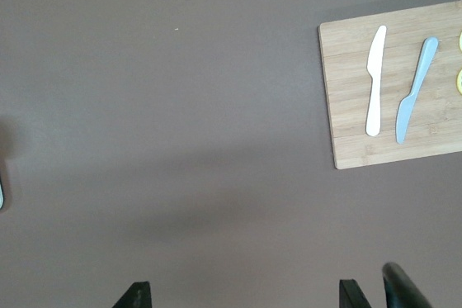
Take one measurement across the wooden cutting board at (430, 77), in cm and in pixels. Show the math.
Real span ≈ 23.7 cm
Opposite edges: (420, 7), (442, 153)
Span in pixels = √((442 − 420)² + (153 − 7)²) = 148 px
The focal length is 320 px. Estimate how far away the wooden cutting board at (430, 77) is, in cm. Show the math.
Distance from the camera = focal length × real span ÷ span in pixels = 320 × 23.7 ÷ 148 = 51.2 cm
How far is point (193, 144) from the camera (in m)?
0.547
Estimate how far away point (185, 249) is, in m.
0.580
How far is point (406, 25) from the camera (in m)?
0.498
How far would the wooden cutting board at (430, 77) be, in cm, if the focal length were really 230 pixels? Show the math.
Distance from the camera = focal length × real span ÷ span in pixels = 230 × 23.7 ÷ 148 = 36.8 cm
